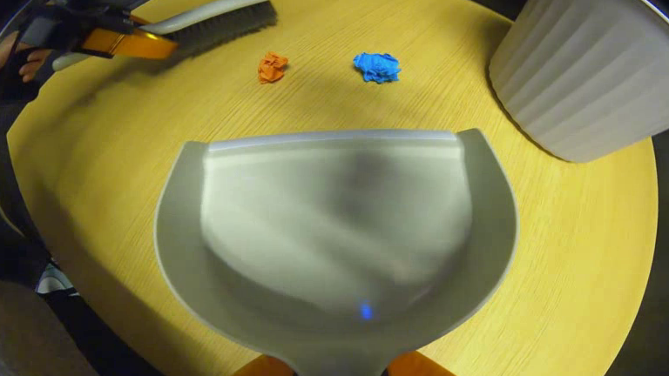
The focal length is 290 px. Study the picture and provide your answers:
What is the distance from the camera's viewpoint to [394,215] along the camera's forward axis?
0.171m

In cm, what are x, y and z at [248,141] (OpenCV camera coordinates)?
(-6.0, -3.8, 18.7)

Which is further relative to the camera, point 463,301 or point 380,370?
point 463,301

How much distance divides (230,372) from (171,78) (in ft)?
1.279

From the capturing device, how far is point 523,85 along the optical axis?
21.0 cm

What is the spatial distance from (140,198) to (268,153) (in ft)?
0.559

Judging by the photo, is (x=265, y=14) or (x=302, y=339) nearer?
(x=302, y=339)

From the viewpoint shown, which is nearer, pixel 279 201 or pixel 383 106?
pixel 279 201

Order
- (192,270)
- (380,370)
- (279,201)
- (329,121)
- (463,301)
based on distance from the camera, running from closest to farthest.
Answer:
(380,370) < (463,301) < (192,270) < (279,201) < (329,121)

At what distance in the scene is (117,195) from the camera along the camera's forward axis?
0.798 feet

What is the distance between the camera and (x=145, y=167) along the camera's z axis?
0.253 meters

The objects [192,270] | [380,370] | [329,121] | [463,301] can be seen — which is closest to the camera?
[380,370]

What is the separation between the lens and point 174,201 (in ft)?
0.512

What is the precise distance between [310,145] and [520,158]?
0.704ft

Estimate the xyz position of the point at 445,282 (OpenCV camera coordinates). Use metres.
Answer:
(0.065, 0.061, 0.144)

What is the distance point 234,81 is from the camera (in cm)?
28.6

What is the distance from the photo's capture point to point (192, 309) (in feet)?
0.364

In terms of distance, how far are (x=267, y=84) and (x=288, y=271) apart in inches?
8.90

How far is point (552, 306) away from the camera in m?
0.184

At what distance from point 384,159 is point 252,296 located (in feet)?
0.425

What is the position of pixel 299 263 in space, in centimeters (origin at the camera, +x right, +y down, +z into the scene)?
(-2.2, 5.2, 16.3)

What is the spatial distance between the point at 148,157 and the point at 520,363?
1.482 ft

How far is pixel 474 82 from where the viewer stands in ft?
0.911
